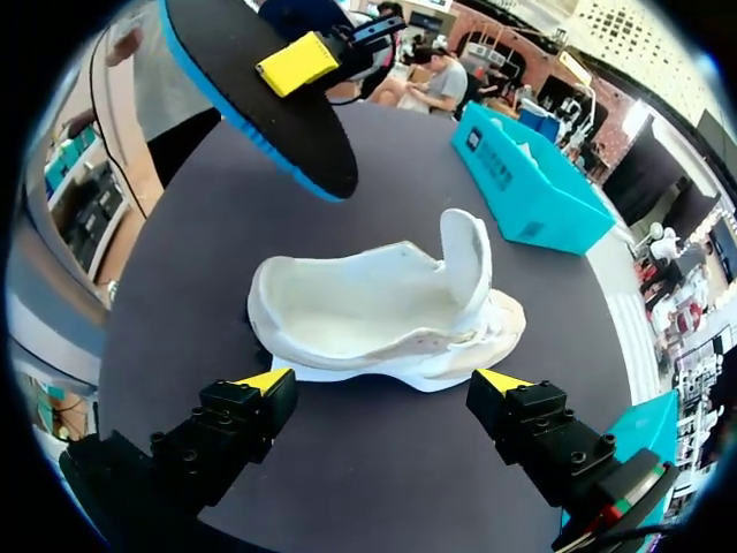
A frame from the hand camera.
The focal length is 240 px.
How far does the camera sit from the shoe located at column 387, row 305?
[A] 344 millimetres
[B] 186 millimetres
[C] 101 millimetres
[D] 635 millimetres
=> B
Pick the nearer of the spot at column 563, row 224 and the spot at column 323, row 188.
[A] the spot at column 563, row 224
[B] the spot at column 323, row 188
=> B
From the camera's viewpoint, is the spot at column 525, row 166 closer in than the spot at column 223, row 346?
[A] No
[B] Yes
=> A
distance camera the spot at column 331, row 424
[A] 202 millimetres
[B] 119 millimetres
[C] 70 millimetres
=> A
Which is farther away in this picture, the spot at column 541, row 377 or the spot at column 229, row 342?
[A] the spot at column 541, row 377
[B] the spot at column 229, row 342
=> A
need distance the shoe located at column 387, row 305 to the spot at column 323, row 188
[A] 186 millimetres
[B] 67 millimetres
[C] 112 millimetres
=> C
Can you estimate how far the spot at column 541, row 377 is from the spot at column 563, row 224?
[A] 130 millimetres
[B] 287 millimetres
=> B
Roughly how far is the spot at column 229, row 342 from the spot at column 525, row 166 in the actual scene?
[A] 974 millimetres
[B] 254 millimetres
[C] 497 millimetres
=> C
